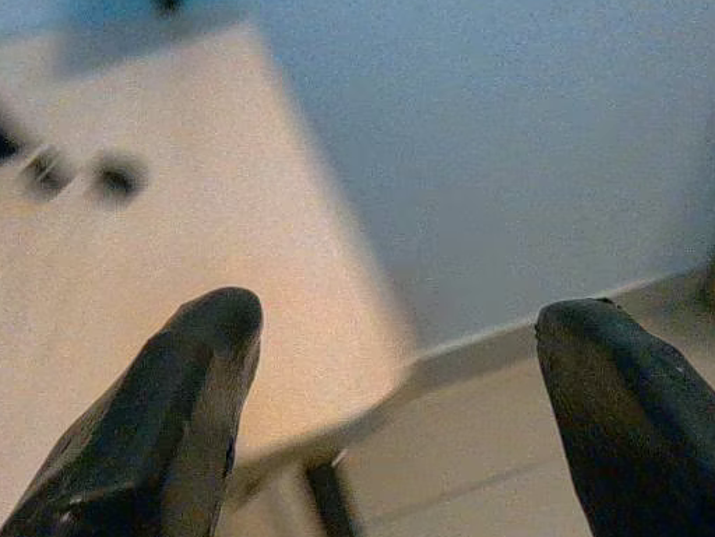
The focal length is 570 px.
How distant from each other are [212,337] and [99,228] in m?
0.199

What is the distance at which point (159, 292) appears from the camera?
217mm

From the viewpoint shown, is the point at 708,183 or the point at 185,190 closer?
the point at 185,190

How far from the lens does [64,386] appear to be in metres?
0.187

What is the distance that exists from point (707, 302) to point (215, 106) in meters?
1.041

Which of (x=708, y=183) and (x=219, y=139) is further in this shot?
(x=708, y=183)

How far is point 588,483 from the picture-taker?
0.084 meters

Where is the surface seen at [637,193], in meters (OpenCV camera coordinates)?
(0.429, -0.114, 0.864)

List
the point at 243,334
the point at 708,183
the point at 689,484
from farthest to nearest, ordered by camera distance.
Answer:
the point at 708,183 → the point at 243,334 → the point at 689,484

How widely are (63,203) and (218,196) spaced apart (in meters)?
0.078

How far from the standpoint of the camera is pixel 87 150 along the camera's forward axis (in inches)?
12.03

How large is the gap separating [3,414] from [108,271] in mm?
67

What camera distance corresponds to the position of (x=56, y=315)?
21.4 cm

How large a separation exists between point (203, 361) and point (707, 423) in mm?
60

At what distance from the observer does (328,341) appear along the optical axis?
190 millimetres

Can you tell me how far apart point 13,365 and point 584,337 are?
193mm

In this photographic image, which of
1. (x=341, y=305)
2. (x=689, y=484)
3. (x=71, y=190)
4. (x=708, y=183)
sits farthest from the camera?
(x=708, y=183)

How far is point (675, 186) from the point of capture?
0.876 m

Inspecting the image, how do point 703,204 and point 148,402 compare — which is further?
point 703,204

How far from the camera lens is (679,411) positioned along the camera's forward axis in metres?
0.065

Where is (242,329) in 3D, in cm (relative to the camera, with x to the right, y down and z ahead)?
(-1.9, 1.0, 9.3)

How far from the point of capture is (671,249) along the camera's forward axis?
96.9 centimetres

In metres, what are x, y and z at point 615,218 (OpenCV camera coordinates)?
(0.404, -0.077, 0.885)
